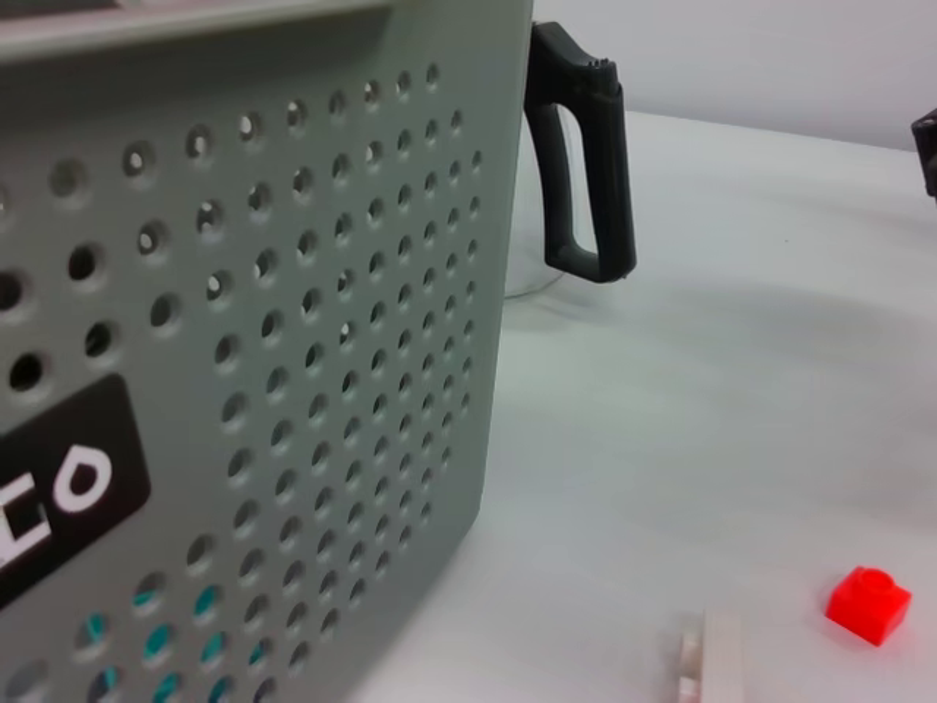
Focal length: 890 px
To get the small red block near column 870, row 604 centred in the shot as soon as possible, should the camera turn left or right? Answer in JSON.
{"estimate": "right"}
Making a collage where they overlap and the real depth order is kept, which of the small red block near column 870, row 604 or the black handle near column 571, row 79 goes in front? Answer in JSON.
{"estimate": "the small red block"}
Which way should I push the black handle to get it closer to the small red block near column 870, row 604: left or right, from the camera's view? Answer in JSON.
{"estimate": "right"}
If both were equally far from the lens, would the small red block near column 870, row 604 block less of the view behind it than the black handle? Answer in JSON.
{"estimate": "yes"}
